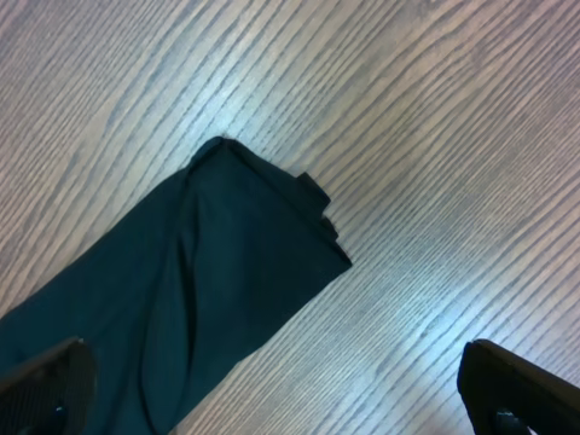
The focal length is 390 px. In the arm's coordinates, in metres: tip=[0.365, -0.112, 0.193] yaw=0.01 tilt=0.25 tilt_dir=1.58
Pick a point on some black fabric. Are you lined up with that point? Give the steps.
Black fabric: at (216, 257)
Going straight down, the gripper lands at: (278, 216)
Offset right in the image ≈ -0.045 m
Offset up in the image ≈ -0.032 m
Image right, in the arm's axes = (cos(yaw), sin(yaw)) = (cos(0.01), sin(0.01)) = (1.000, 0.010)
Image up, in the arm's axes = (-sin(yaw), cos(yaw)) = (-0.010, 1.000)
Move = offset right × image right + offset up × image up = -0.045 × (1.000, 0.010) + (-0.032) × (-0.010, 1.000) = (-0.045, -0.032) m
Target = tip + move = (0.365, -0.112) + (-0.045, -0.032) = (0.320, -0.144) m
Distance to move = √((-0.045)² + (-0.032)²) = 0.055 m
Lined up (within 0.02 m)? 0.055 ≥ 0.02, so no
